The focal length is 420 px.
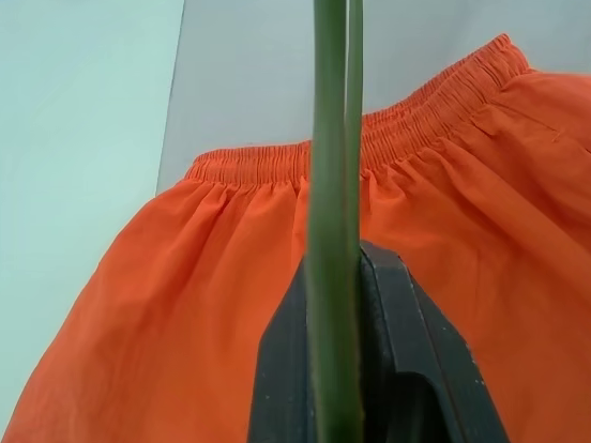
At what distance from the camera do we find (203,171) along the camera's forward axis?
29.0 centimetres

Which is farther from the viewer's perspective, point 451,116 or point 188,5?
point 188,5

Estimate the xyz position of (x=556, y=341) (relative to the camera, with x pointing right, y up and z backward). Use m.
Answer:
(0.116, -0.054, -0.184)

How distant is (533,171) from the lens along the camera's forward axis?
20.4cm

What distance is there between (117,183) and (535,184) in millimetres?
334

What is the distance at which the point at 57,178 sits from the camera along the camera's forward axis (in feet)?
1.42

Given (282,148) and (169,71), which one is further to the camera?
(169,71)

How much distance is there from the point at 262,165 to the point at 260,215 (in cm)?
3.7

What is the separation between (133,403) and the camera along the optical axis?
0.24 m

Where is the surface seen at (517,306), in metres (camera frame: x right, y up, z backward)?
(0.104, -0.040, -0.195)

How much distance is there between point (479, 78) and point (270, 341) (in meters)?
0.22

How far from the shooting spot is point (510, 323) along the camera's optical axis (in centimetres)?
19.4

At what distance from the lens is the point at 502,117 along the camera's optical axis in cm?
22.2

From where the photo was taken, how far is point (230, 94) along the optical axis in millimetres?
376

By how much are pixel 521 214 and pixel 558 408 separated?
88 mm

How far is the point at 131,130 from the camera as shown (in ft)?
1.36

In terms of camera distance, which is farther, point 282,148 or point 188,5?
point 188,5

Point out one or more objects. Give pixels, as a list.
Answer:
- wire [330,191]
